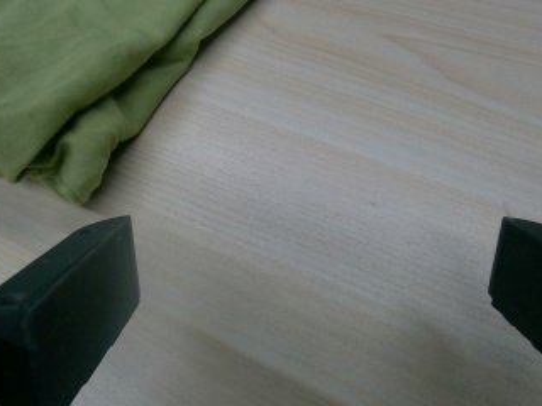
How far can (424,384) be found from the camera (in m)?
0.102

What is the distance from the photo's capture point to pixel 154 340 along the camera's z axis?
4.40 inches

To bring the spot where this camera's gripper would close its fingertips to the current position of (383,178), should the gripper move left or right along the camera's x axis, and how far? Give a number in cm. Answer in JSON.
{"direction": "right", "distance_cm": 2.9}

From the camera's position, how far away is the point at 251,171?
138mm

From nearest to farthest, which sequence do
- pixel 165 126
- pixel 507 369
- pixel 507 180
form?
pixel 507 369 < pixel 507 180 < pixel 165 126

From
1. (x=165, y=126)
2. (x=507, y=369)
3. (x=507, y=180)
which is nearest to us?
(x=507, y=369)

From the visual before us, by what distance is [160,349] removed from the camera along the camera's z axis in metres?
0.111

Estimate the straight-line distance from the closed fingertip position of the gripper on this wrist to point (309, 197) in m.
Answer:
0.021

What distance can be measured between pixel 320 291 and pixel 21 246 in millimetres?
104

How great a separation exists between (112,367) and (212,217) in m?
0.055

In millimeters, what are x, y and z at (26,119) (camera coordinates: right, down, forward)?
(-73, -25, 112)

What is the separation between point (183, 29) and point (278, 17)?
0.050m

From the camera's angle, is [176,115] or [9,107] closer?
[9,107]

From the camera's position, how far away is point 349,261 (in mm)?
120

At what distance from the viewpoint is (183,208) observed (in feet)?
0.434

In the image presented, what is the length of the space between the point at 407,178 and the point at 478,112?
0.045m

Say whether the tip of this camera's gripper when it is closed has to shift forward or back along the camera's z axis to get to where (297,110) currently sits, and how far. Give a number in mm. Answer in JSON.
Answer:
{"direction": "forward", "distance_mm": 39}

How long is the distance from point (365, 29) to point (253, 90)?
0.064 m

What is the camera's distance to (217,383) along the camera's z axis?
0.105 meters

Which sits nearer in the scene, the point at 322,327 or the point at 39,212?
the point at 322,327

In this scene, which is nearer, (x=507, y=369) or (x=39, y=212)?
(x=507, y=369)

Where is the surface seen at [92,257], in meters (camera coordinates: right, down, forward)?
(-0.033, 0.010, 0.068)

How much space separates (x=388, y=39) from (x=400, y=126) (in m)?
0.051

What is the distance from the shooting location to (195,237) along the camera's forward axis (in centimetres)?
12.7

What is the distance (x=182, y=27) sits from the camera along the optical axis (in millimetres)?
156

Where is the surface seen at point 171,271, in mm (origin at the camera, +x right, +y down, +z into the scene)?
(-32, 23, 122)

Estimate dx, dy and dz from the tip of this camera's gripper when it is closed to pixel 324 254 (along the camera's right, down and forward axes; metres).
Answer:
(0.006, 0.011, 0.009)
